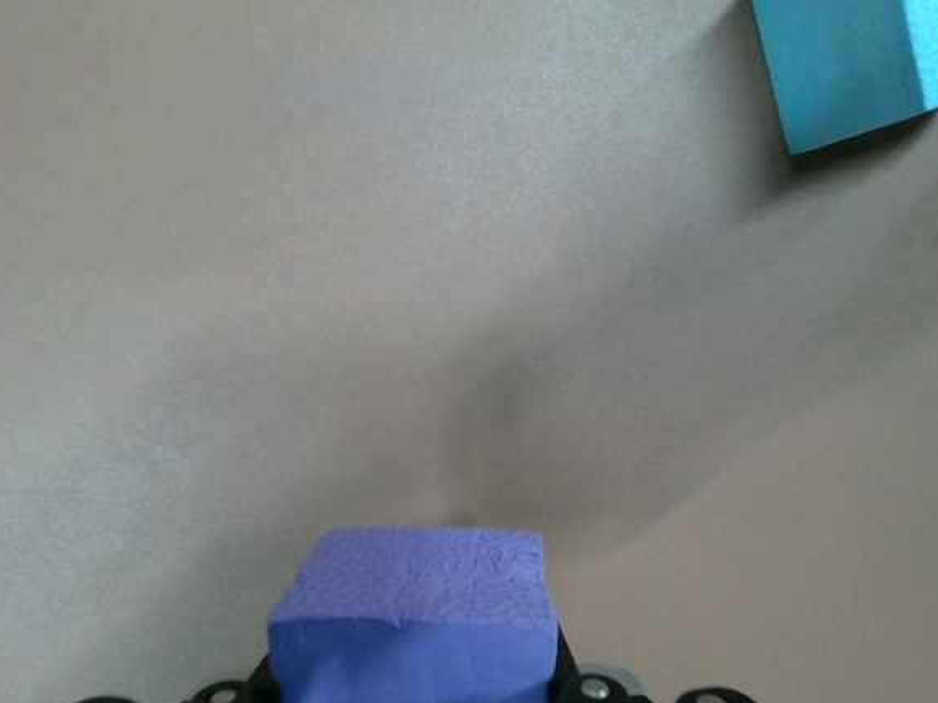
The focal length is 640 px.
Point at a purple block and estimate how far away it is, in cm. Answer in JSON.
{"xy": [410, 634], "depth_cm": 11.5}
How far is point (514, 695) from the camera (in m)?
0.12
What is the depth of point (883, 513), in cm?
24.8
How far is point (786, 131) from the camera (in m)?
0.21
